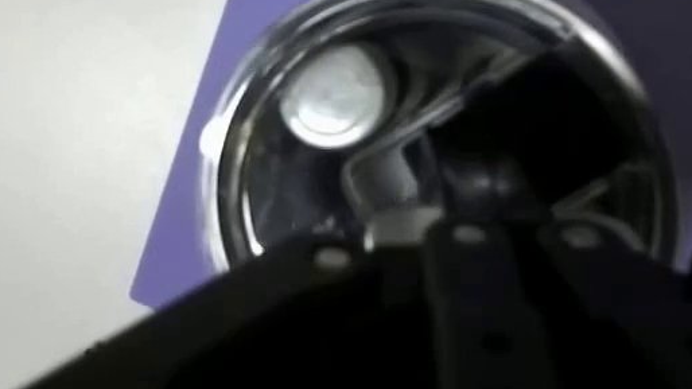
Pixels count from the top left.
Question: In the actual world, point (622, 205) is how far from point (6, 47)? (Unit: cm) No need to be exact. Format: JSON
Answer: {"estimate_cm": 21}

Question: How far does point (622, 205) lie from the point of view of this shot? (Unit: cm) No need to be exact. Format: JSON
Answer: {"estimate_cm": 17}

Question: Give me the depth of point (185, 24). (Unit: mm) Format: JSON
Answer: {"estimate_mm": 288}

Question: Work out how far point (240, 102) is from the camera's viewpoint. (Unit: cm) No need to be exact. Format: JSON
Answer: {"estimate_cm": 18}

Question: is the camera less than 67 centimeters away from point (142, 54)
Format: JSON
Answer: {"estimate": true}

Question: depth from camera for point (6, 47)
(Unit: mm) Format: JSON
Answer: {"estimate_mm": 303}

